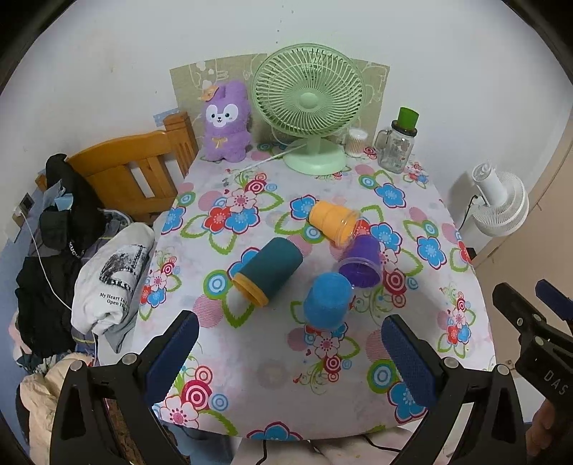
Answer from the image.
[request] To tow the purple cup at (367, 247) over to the purple plush toy, which way should the robot drag it, left or right?
[reply] left
[request] Would a gripper entering from the right border of the photo reach the green lid sooner than one entering from the left border?
[reply] yes
[request] Is pulling the green lid to the right in the photo a way to move it away from the green desk fan?
[reply] yes
[request] With y measured upward from the image's bottom edge, which of the orange cup at (335, 221) or the green lid comes first when sorting by y ascending?
[reply] the orange cup
[request] To bring the camera into contact with one of the green desk fan or the purple plush toy, which needs more travel?
[reply] the purple plush toy
[request] If the photo were cut along a vertical line running between the orange cup at (335, 221) and the purple plush toy, which piece would hold the purple plush toy, the left or right one?
[reply] left
